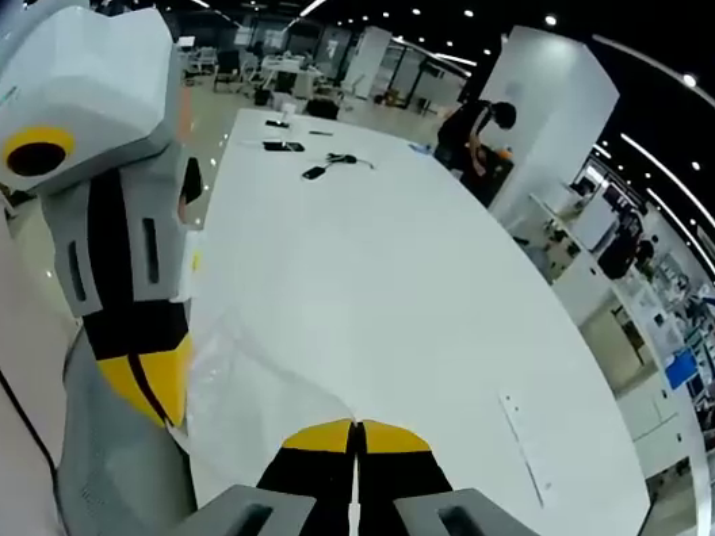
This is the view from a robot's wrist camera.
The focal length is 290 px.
Relative to the camera, the spot at pixel (324, 98) sits at a depth of 487 cm.
In this image, the depth of the spot at pixel (306, 376) is roughly 42 cm.
The 3D distance between the spot at pixel (359, 352) and the spot at pixel (324, 98) comes to 565 cm.
In this photo, of the spot at pixel (178, 486) and the spot at pixel (289, 188), the more distant one is the spot at pixel (289, 188).
The z-distance from the camera to the spot at pixel (222, 145) is 296 cm.
The spot at pixel (359, 352) lies at roughly 49 cm from the camera.
The estimated depth of the spot at pixel (264, 295) from the camera is 51 cm.
The spot at pixel (289, 188) and the spot at pixel (264, 295) are 42 cm apart.
